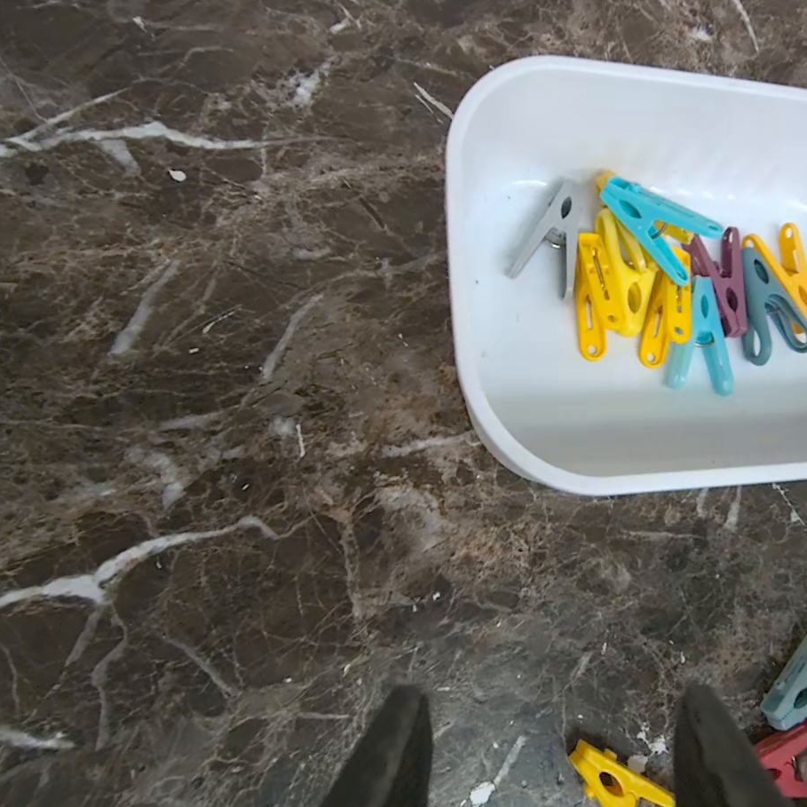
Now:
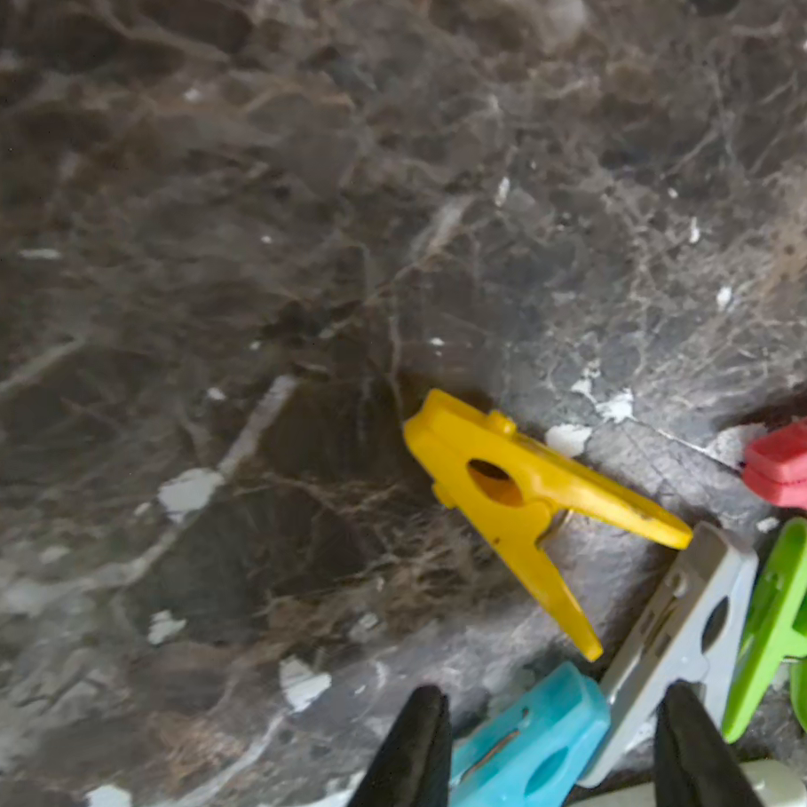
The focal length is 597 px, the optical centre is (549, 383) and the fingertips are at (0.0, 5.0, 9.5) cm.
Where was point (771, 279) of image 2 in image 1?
[720, 676]
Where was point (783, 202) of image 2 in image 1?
[719, 641]
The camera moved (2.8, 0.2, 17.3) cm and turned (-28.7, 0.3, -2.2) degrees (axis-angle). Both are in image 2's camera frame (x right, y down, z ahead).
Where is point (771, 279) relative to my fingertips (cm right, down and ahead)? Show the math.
In image 1: (720, 676)
Lens distortion: small, but non-square pixels can throw off triangulation
Depth: about 11.7 cm
Right of the camera = (x - centre x) * depth / focal length = (771 - 549) * 11.7 / 597 = 4.4 cm
Down from the camera = (y - centre y) * depth / focal length = (279 - 383) * 11.7 / 597 = -2.0 cm
From the fingertips = (right, down, depth) - fingertips = (4.4, -2.0, 11.7) - (0.0, 5.0, 9.5) = (4.4, -7.0, 2.2) cm
Would closing now pinch that exact spot? no
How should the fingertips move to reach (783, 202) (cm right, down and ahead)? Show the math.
In image 1: (719, 641)
Lens distortion: small, but non-square pixels can throw off triangulation
Depth: about 11.5 cm
Right of the camera: about 4.5 cm
Down from the camera: about -3.3 cm
From the fingertips = (right, down, depth) - fingertips = (4.5, -3.3, 11.5) - (0.0, 5.0, 9.5) = (4.5, -8.3, 2.0) cm
Would closing now pinch that exact spot? no
